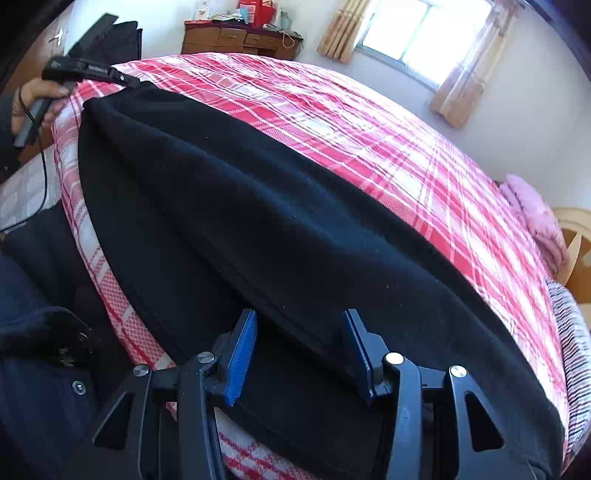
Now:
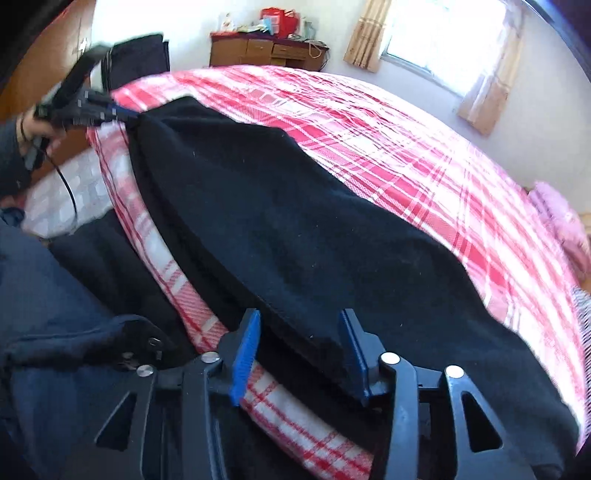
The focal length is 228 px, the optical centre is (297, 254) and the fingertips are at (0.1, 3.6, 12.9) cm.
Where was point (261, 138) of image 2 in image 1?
[211, 120]
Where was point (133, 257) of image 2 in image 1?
[70, 246]
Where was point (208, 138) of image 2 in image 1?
[157, 120]
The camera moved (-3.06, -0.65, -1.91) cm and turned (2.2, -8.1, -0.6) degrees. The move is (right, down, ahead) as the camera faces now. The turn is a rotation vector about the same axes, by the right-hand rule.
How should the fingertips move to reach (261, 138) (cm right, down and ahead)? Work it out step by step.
In image 1: (211, 120)
Lens distortion: too large to triangulate
Depth: about 22.7 cm
Right of the camera: about -4.0 cm
Down from the camera: about -12.9 cm
From the fingertips = (right, down, depth) - fingertips = (-4.0, -12.9, 22.7) - (0.1, 3.6, 12.9) = (-4.1, -16.5, 9.8) cm
Is that point where the fingertips would close? no
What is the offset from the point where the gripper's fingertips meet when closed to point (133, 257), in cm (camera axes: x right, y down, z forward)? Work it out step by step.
In image 1: (70, 246)
Lens distortion: too large to triangulate
Depth: about 17.2 cm
Right of the camera: about -15.3 cm
Down from the camera: about 0.3 cm
From the fingertips = (right, down, depth) - fingertips = (-15.3, 0.3, 17.2) - (0.1, 3.6, 12.9) = (-15.4, -3.3, 4.3) cm
Is that point where the fingertips would close? no
